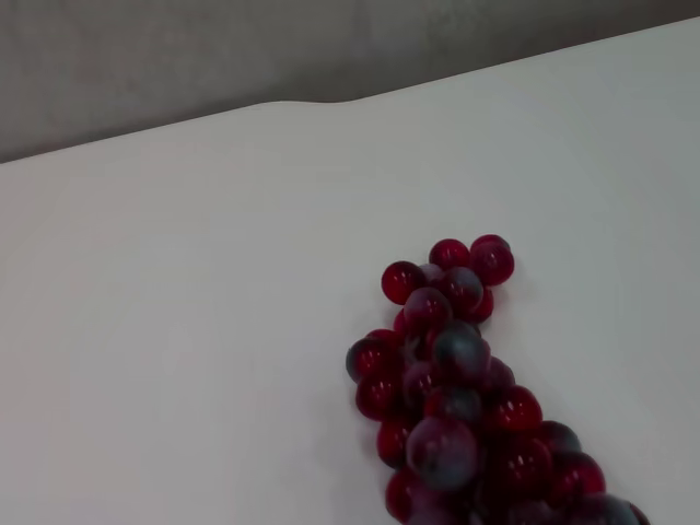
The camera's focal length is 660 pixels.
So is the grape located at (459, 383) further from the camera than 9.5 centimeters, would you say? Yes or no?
Yes
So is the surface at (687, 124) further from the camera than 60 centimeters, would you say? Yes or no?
No
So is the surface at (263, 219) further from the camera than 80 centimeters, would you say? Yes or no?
No
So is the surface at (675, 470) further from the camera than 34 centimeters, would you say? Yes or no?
No
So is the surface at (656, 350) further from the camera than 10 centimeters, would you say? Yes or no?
Yes
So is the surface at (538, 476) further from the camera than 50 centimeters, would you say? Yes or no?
No
